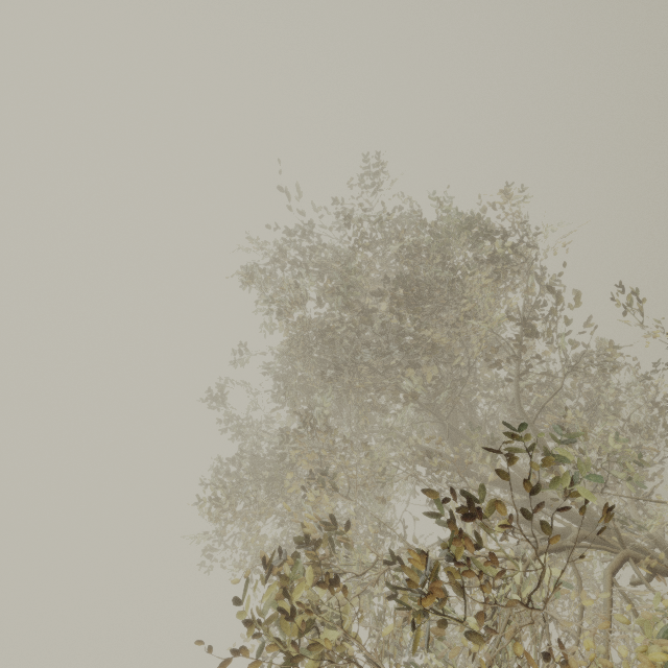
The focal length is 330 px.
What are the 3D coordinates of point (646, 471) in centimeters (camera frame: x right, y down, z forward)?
(749, 329, 801)

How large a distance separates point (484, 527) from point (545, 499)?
5.47m

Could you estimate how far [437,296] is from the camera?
6035 millimetres

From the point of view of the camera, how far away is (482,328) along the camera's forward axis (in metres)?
5.31

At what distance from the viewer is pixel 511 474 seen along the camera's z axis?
699cm

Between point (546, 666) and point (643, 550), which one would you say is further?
point (643, 550)

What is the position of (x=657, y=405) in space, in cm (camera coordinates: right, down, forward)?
(724, 160, 748)

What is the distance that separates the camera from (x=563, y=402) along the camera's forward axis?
785 centimetres

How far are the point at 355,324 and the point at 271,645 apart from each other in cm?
439

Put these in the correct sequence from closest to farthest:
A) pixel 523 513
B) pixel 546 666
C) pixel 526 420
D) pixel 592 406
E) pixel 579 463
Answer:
pixel 579 463 → pixel 523 513 → pixel 546 666 → pixel 526 420 → pixel 592 406

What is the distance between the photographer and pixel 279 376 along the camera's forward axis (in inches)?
324

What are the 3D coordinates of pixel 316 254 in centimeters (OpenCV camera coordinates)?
(-42, -194, 813)

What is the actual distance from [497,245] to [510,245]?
0.76 ft

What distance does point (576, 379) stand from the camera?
862 centimetres

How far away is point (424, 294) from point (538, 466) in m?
4.29

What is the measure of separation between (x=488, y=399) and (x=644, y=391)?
4395mm

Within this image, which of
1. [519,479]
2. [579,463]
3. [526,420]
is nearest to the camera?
[579,463]

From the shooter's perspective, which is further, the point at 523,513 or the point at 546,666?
the point at 546,666

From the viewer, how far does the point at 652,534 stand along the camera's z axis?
6.00m

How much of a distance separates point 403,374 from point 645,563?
4.10 meters

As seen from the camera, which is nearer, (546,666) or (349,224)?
(546,666)

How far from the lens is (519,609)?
239 centimetres

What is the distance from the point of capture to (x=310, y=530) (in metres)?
3.46
